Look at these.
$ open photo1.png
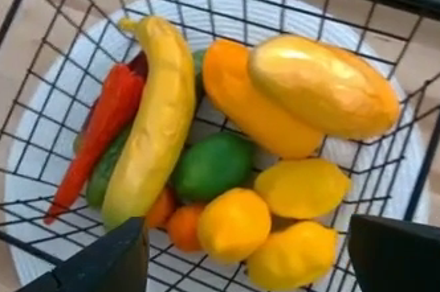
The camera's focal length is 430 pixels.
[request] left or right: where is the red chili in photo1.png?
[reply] left
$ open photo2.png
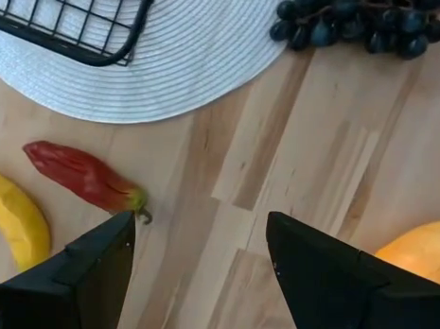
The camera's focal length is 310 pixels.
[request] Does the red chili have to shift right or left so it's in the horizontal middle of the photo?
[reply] right
